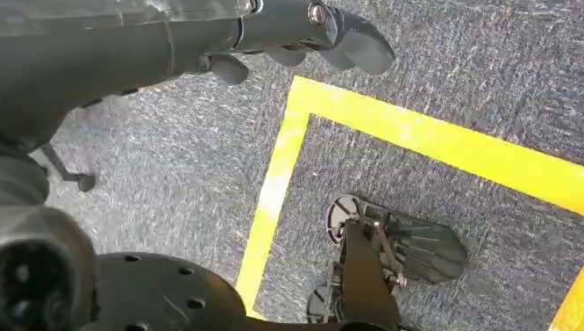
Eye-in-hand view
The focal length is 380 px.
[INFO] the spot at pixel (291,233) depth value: 722mm.
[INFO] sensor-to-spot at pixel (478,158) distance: 515mm.
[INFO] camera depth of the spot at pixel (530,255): 480mm.
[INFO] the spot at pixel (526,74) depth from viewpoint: 479mm.
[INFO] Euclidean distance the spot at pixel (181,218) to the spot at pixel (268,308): 313mm.
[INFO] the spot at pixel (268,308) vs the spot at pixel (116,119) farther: The spot at pixel (116,119).
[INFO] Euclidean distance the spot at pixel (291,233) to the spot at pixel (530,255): 397mm.
